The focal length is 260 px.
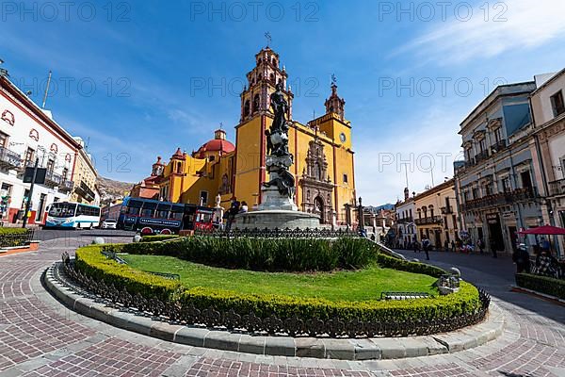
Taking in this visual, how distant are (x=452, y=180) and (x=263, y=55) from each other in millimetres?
29568

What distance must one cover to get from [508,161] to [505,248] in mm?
7253

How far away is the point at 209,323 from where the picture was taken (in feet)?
14.0

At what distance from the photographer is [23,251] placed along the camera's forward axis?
12000mm

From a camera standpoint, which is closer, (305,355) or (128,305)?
(305,355)

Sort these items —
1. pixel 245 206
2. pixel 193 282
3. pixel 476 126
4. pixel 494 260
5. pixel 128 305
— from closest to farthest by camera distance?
pixel 128 305, pixel 193 282, pixel 245 206, pixel 494 260, pixel 476 126

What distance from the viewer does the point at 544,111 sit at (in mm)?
17969

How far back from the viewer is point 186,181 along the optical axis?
130 feet

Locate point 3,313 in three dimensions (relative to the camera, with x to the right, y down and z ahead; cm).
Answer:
(-516, 230, 480)

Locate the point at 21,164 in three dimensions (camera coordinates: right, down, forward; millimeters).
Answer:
(-22136, -2034, 22016)

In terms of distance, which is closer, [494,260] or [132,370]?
[132,370]

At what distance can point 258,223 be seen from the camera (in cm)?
1127

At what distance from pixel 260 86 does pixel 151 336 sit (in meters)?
33.5

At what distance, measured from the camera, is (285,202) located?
12.7 meters

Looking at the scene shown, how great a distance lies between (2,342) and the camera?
3.75 m

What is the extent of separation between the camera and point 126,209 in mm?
25047

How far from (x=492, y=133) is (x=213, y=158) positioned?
38.3 m

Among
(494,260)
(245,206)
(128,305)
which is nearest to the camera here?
(128,305)

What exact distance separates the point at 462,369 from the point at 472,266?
15.2m

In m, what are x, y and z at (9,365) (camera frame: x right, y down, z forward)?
(-3.34, 2.16, 3.18)

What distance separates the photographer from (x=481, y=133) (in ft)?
81.0

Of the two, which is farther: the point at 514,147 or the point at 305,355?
the point at 514,147

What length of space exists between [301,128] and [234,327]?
33.4 meters
